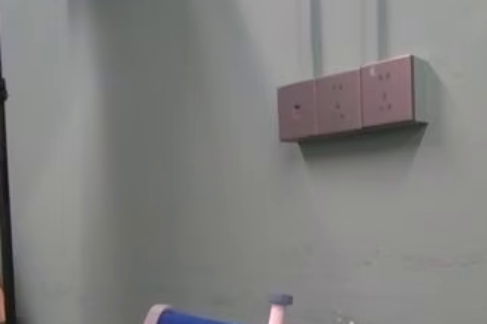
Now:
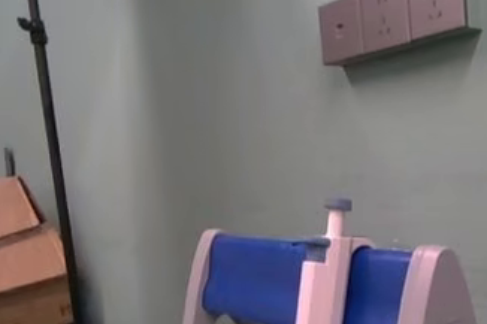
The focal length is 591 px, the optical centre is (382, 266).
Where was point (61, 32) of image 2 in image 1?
[19, 84]
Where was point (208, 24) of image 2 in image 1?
[170, 90]
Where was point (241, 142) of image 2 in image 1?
[195, 205]
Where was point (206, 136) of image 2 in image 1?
[161, 196]
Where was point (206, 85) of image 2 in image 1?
[165, 148]
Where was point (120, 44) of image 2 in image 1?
[80, 99]
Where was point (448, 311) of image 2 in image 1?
out of view
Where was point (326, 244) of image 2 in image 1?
out of view
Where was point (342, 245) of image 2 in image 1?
out of view
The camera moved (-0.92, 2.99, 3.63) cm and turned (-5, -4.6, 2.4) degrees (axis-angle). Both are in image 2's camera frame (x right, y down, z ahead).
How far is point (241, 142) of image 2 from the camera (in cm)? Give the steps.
Same point in image 1: (195, 205)
Lens distortion: small
Corrected for the turn = (195, 205) rotated by (5, 4.6, -2.4) degrees = (241, 161)
Parallax in y = 161 − 142 = 19 px
Pixels from centre = 161 − 266 = -105 px
Depth = (focal length × move down − pixels from centre × move ahead) ÷ parallax = (591 × 2.99 − (-105) × 3.63) ÷ 19 = (1767.09 − (-381.15)) ÷ 19 = 2148.24 ÷ 19 = 113.1 cm
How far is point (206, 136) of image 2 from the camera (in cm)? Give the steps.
Same point in image 1: (161, 196)
Lens distortion: small
Corrected for the turn = (161, 196) rotated by (5, 4.6, -2.4) degrees = (207, 154)
Parallax in y = 154 − 136 = 18 px
Pixels from centre = 154 − 266 = -112 px
Depth = (focal length × move down − pixels from centre × move ahead) ÷ parallax = (591 × 2.99 − (-112) × 3.63) ÷ 18 = (1767.09 − (-406.56)) ÷ 18 = 2173.65 ÷ 18 = 120.8 cm
